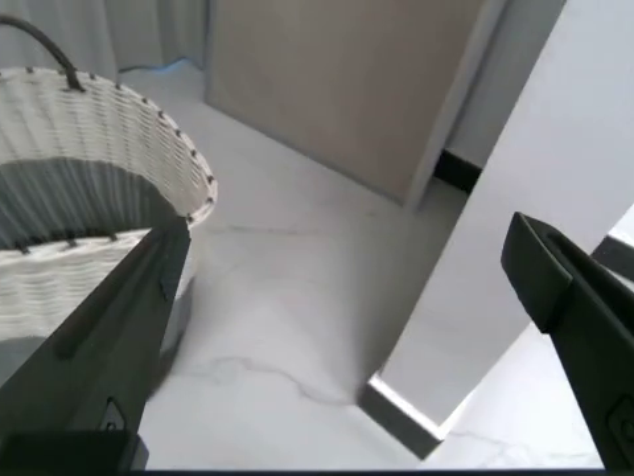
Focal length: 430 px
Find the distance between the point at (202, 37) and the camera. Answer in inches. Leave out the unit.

59

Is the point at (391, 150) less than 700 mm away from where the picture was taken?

no

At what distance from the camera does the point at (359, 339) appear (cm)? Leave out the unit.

90

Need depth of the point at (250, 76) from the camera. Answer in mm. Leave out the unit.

1309

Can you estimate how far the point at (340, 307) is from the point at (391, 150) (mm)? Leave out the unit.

474

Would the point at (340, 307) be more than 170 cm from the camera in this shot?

no

